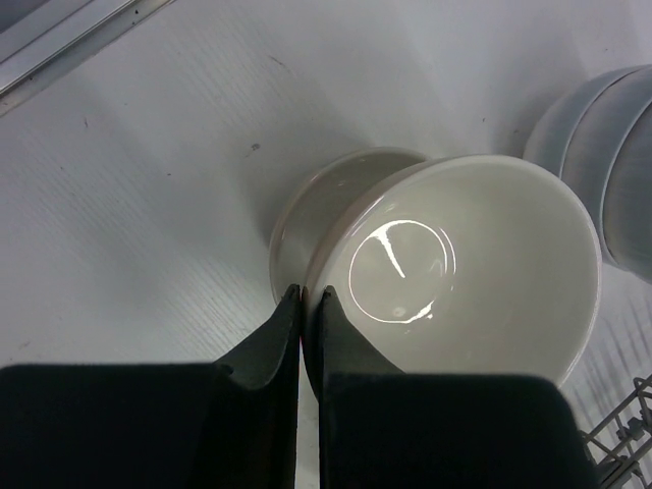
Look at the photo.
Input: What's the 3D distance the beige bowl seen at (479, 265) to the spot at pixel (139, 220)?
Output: 18.0 cm
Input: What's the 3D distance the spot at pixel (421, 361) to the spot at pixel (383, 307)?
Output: 3.0 cm
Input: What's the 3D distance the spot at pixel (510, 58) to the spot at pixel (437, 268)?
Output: 17.2 cm
